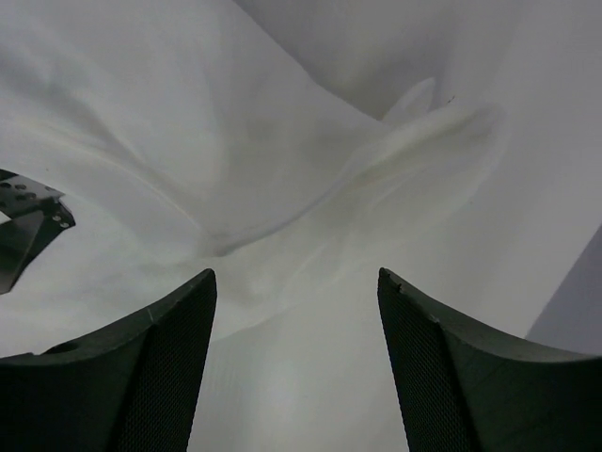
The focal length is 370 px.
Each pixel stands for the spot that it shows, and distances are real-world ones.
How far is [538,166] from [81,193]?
0.269m

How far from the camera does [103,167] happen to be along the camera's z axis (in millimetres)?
168

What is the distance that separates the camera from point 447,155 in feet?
0.678

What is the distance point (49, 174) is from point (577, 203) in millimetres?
334

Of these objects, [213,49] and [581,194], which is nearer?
[213,49]

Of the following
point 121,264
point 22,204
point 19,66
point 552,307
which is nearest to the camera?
point 19,66

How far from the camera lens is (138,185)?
0.578 feet

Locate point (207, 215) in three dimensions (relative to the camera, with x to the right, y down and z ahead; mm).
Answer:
(-48, -6, 194)

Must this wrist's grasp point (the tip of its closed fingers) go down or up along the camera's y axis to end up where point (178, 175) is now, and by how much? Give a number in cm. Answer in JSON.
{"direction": "up", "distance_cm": 4.6}

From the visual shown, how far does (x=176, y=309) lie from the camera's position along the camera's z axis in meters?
0.103

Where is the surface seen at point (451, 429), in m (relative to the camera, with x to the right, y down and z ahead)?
(0.033, 0.044, 0.078)

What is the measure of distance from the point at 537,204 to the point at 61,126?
28.9cm

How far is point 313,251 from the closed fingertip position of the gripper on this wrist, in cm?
7.6

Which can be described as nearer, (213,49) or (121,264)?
(213,49)

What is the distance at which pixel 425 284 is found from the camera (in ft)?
0.875

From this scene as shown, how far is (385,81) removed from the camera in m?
0.184

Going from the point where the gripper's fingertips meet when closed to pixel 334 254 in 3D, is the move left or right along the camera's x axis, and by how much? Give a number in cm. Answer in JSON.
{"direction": "right", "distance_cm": 2.4}

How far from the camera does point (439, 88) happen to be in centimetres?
19.4

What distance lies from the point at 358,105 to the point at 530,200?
0.153 m

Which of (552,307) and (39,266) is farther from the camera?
(552,307)

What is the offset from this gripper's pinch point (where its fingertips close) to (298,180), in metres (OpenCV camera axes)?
(0.002, -0.046, 0.049)

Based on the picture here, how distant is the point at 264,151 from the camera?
18.5 centimetres

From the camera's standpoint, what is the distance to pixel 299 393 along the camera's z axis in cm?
29.0

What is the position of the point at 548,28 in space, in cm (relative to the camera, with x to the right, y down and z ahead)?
(13.3, -10.6, 19.4)

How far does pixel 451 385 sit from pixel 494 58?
18.4 cm

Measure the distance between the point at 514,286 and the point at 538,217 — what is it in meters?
0.065

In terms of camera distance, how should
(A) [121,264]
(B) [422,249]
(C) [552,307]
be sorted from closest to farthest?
1. (A) [121,264]
2. (B) [422,249]
3. (C) [552,307]
